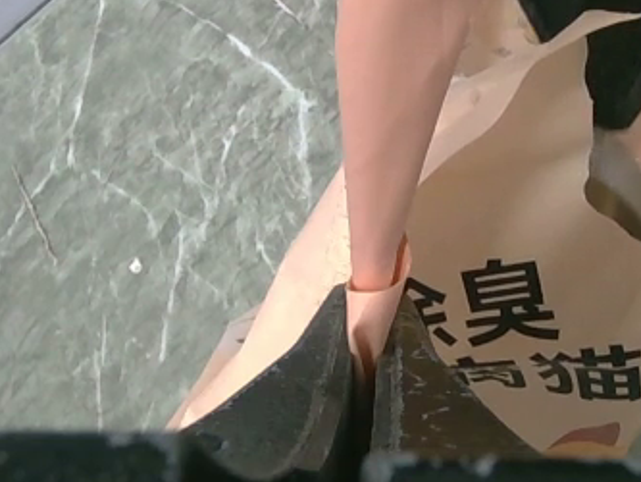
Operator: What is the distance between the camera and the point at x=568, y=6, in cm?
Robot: 15.1
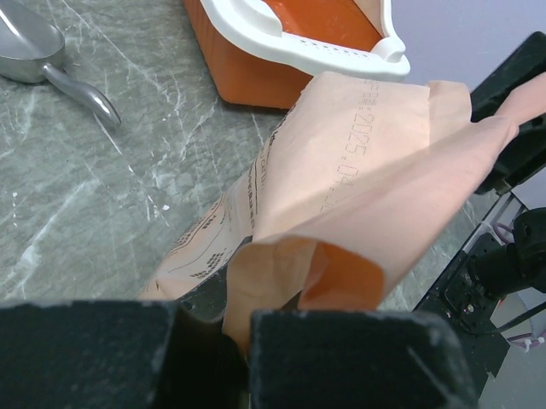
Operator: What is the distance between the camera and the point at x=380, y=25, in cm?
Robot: 45.9
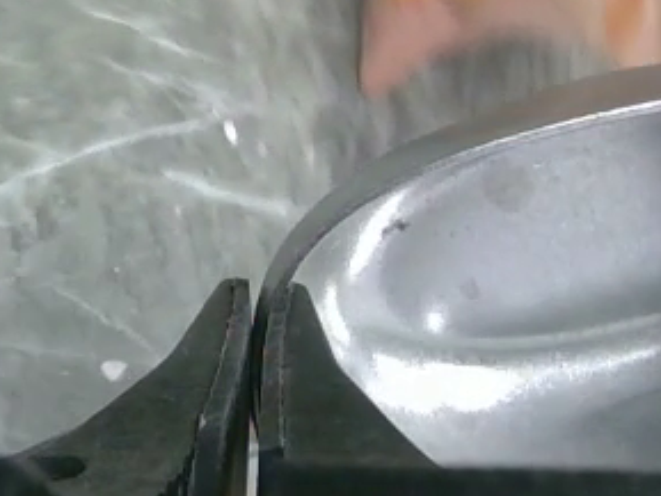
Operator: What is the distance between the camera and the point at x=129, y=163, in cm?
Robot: 34.9
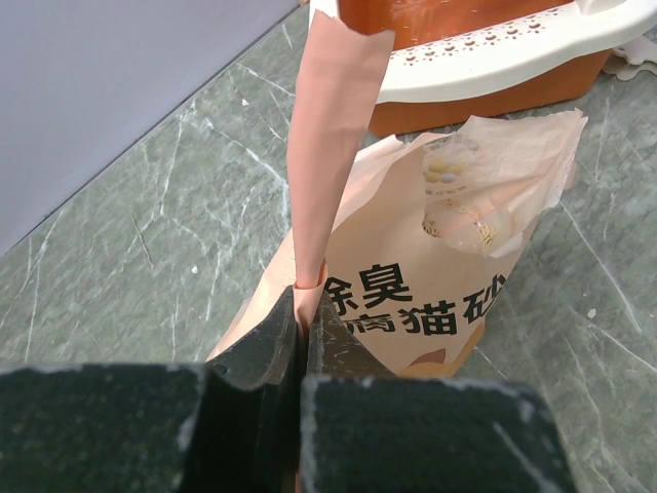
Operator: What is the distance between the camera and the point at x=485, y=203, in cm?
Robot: 19.5
